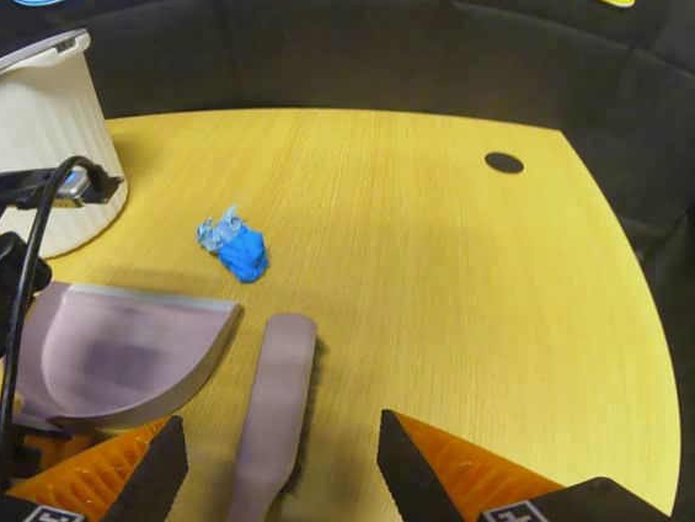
Looking through the camera, the broom at x=272, y=417 is about 19.1 centimeters away.
From where the picture was taken, the bin at x=26, y=140 is about 25.2 centimeters away.
Of the spot at x=204, y=378 and the spot at x=266, y=389, the one sitting further away is the spot at x=204, y=378.
The dustpan at x=126, y=350 lies at roughly 26.5 centimeters from the camera.
The camera is separated from the spot at x=33, y=368 by 23.4 centimeters.
Of the spot at x=588, y=233 and the spot at x=134, y=495, the more remote from the camera is the spot at x=588, y=233.
